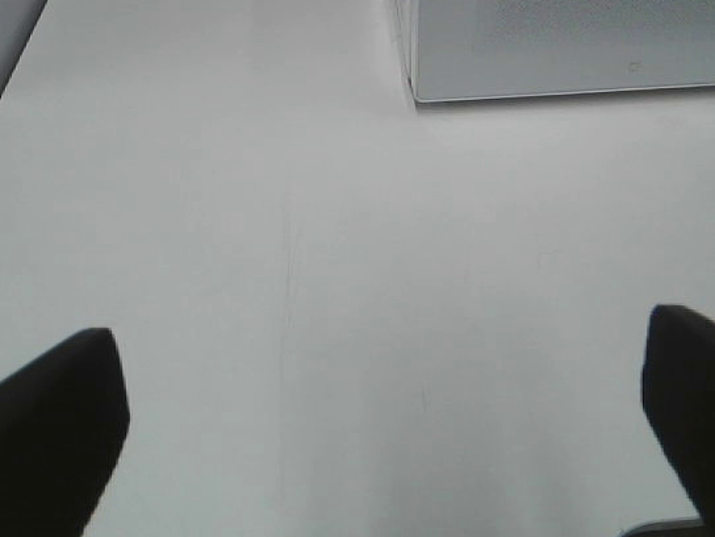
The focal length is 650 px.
The gripper is lined up with the microwave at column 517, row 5 once it moves 4 inches to the right and 2 inches up.
In the pointing direction, the distance still to close between the jaws and the microwave is 15 inches.
